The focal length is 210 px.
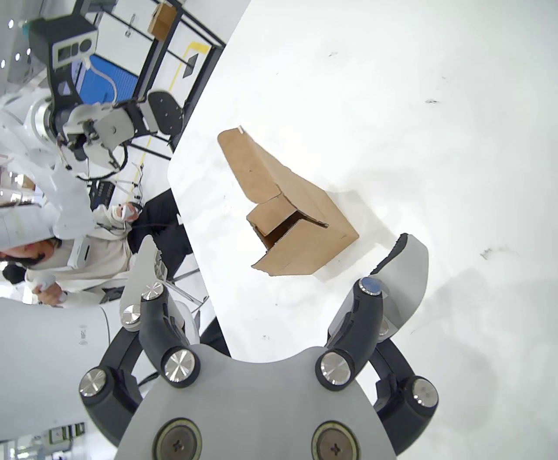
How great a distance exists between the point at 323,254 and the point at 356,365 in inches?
6.82

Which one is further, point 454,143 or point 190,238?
point 190,238

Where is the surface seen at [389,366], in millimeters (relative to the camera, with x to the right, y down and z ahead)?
(47, 52, 74)

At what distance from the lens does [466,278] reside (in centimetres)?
16.6

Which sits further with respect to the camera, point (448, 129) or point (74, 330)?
point (74, 330)

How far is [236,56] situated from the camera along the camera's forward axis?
496 millimetres

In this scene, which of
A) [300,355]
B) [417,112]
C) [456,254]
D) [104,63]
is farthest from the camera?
[104,63]

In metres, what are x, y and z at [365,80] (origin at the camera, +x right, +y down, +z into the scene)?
(0.132, -0.189, 0.255)

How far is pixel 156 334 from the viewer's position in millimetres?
70

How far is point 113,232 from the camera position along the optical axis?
94.6 cm

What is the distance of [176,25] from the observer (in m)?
1.03

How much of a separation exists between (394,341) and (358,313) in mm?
183

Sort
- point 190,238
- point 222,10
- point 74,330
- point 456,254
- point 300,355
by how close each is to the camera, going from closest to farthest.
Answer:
1. point 300,355
2. point 456,254
3. point 74,330
4. point 190,238
5. point 222,10

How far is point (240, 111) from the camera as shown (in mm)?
452

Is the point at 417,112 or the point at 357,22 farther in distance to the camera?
the point at 357,22

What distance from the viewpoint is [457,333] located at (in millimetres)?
165

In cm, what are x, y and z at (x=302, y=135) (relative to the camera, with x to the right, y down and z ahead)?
(5.8, -14.0, 31.8)

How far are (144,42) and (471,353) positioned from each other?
4538 millimetres

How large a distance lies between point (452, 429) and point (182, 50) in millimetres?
3781

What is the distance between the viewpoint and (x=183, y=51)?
264.0cm

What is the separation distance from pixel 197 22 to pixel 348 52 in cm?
125.6

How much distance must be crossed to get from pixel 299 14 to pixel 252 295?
518 mm

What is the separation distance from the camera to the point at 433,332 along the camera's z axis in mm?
177
